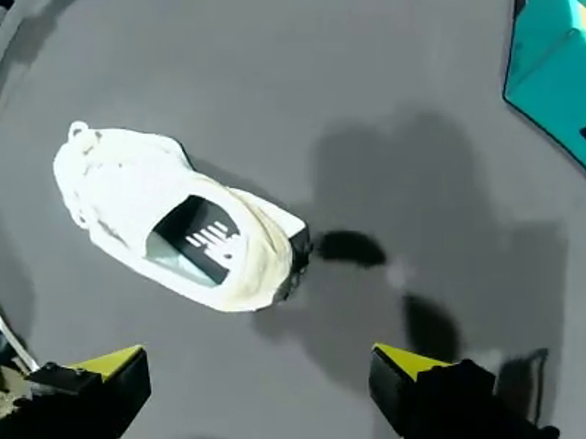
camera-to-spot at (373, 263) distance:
10.6 inches
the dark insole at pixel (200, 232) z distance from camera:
9.9 inches
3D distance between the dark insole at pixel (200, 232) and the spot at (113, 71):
10.5 inches
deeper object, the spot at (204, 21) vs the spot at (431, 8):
The spot at (204, 21)
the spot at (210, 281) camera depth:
9.5 inches
